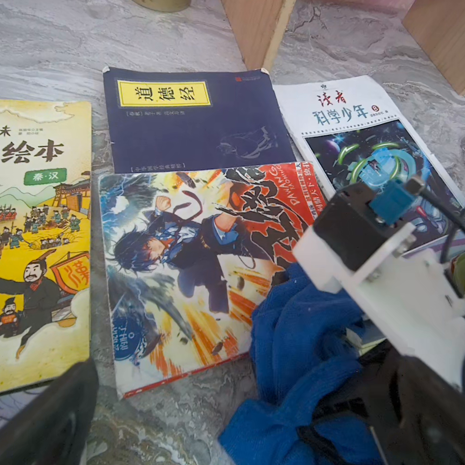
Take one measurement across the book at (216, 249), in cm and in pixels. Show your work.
Real size ≈ 14.6 cm
Edges: (209, 170), (226, 361)
Size in the image = √((226 - 209)² + (361 - 170)²) = 192 px
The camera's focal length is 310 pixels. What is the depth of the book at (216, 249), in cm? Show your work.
Distance = focal length · real size / size in the image = 310 · 14.6 / 192 = 23.6 cm
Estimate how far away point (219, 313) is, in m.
0.230
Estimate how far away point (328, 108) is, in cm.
41.4
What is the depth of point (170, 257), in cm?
24.0
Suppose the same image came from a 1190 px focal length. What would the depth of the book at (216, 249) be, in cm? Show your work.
Distance = focal length · real size / size in the image = 1190 · 14.6 / 192 = 90.5 cm
